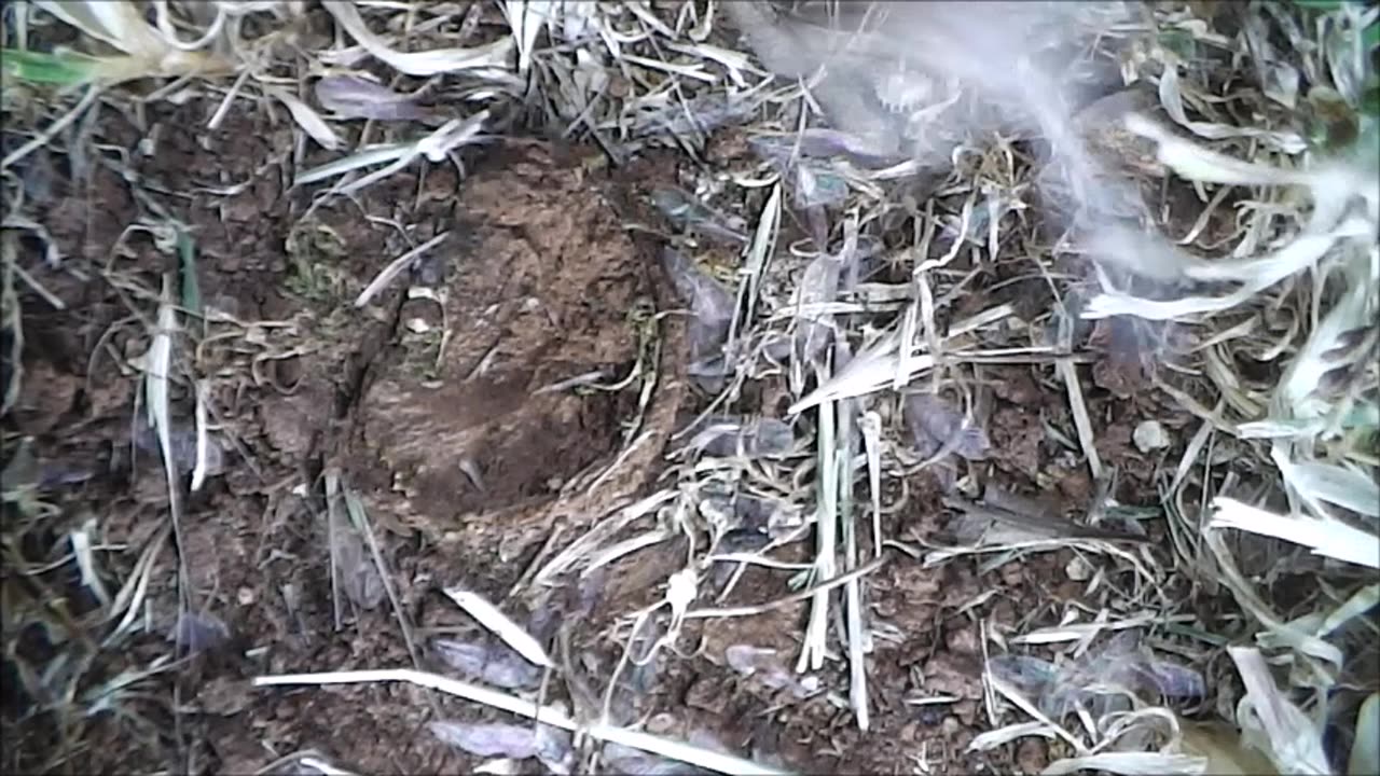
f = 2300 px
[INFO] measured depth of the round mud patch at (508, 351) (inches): 12
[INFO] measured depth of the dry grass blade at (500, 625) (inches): 12
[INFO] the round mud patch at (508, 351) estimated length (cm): 5
